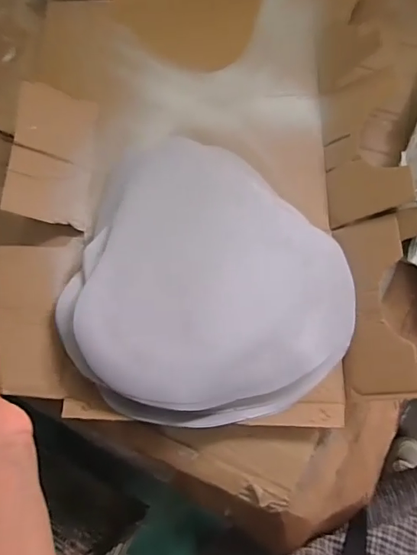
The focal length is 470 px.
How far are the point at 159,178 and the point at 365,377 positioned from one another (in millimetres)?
370

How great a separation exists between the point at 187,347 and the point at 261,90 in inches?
17.49

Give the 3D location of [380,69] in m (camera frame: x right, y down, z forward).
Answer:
(0.253, -0.306, 0.709)

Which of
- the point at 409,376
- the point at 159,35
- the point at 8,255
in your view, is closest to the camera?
the point at 409,376

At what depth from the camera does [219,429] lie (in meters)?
0.577

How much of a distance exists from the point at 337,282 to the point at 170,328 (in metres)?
0.217

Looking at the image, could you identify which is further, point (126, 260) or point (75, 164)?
point (75, 164)

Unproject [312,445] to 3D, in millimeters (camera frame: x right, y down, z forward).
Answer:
(128, 209, 581)

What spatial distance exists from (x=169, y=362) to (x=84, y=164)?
346 millimetres

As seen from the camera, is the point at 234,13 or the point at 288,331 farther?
the point at 234,13

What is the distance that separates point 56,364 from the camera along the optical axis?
620 mm

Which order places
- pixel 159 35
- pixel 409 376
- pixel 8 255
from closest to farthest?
pixel 409 376, pixel 8 255, pixel 159 35

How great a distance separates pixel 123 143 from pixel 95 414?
16.41 inches

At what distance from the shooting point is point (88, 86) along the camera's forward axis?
0.768 meters

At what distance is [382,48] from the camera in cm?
71.2

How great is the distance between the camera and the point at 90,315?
0.587 meters

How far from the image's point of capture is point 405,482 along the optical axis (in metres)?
0.726

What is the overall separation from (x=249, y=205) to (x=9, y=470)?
0.431m

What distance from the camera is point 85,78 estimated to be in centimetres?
77.3

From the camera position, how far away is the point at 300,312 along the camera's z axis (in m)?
0.598

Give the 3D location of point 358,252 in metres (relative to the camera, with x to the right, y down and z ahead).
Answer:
(0.204, -0.034, 0.649)

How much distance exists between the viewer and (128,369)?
22.56 inches

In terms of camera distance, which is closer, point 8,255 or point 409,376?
point 409,376
